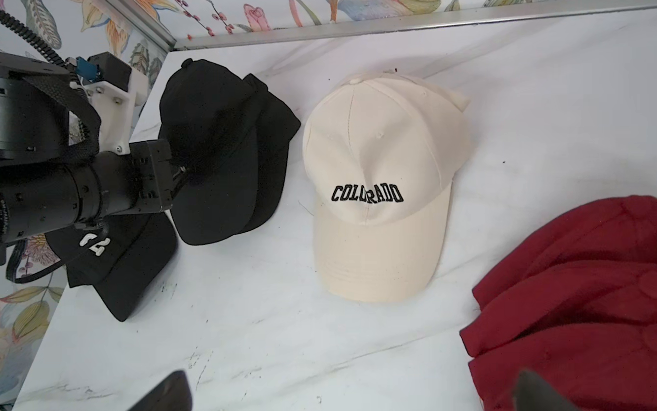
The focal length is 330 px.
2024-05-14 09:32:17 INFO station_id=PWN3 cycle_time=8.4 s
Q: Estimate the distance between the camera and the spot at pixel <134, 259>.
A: about 54.0 cm
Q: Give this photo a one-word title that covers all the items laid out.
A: Headwear
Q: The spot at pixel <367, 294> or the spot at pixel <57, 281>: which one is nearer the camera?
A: the spot at pixel <367, 294>
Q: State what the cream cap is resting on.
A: On a white marbled surface
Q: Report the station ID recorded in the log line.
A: The station ID is PWN3.
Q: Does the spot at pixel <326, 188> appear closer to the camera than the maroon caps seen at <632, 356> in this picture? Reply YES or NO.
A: NO
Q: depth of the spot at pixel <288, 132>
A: about 49.8 cm
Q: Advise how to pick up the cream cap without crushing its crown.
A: Grip it gently by the brim
